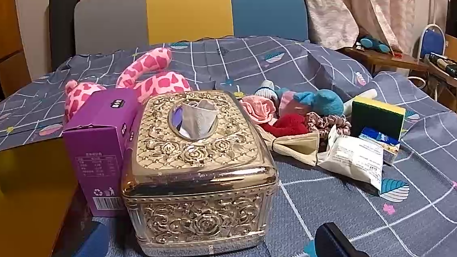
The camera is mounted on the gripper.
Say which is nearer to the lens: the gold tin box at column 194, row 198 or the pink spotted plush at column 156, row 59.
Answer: The gold tin box.
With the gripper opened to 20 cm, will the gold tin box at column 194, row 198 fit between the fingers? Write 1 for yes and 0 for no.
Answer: 1
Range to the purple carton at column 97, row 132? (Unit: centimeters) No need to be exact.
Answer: Around 21 cm.
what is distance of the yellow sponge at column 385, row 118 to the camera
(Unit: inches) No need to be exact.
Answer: Around 14 in.
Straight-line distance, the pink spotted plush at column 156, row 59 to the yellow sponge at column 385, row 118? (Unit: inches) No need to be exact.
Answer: Around 16 in.
